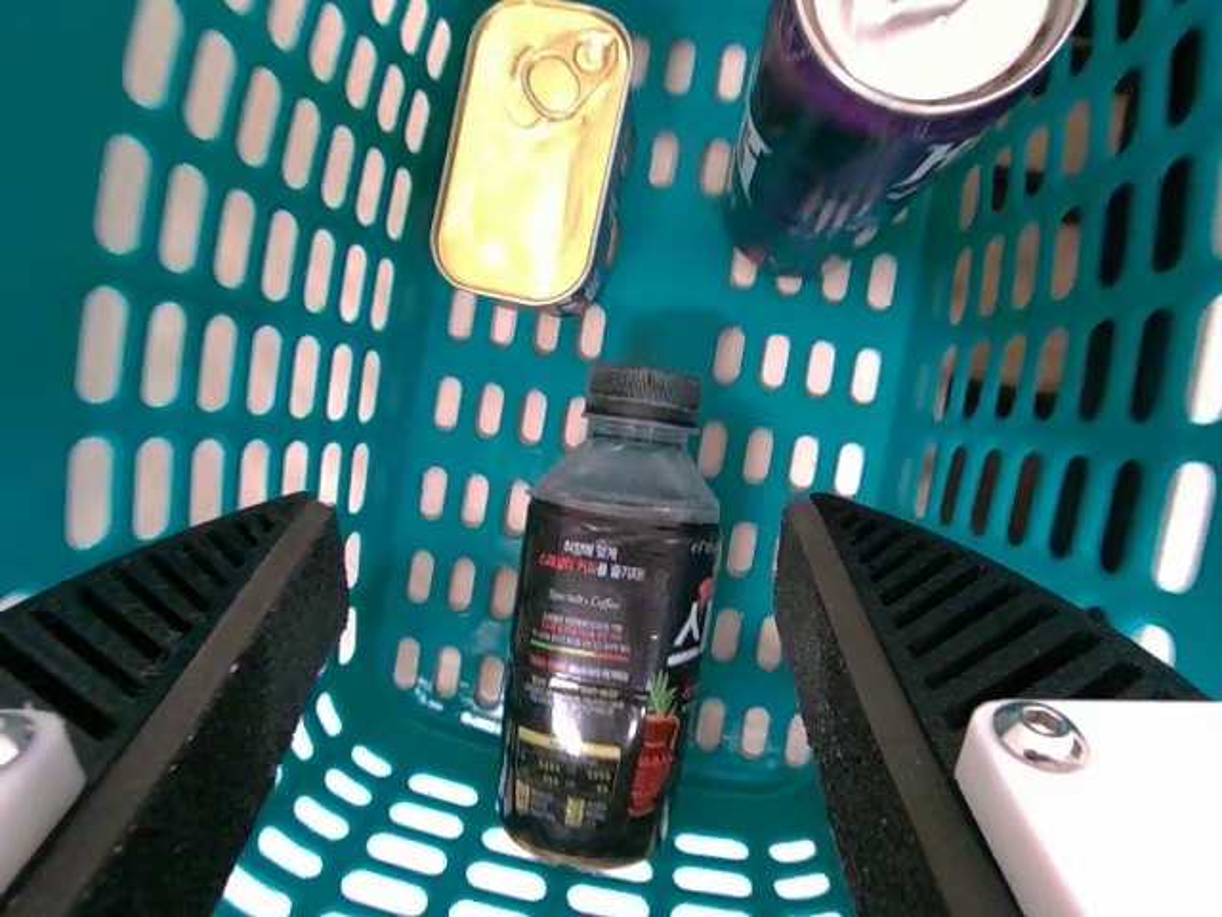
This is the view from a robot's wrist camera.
width across the coffee bottle: 6.1 cm.
the coffee bottle long side: 16.0 cm.
greater camera distance (the coffee bottle, the shiny cylindrical can): The coffee bottle.
